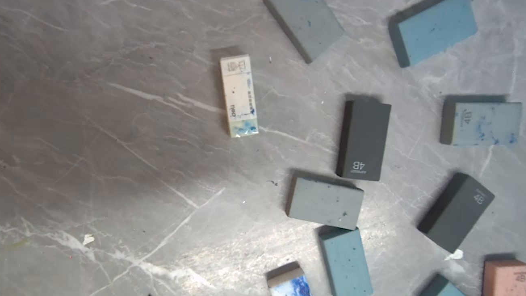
**Question:** Can you tell how far the dark grey eraser near <366, 114> is from the camera?
**Answer:** about 16.3 centimetres

**Question:** What's the distance between the white eraser near <237, 68> and the dark grey eraser near <366, 114>?
**Answer:** about 8.1 centimetres

**Question:** What's the minimum gripper opening that fits around the dark grey eraser near <366, 114>?
**Answer:** about 2.7 centimetres

**Question:** Hey, how wide's the white eraser near <237, 68>?
**Answer:** about 1.7 centimetres

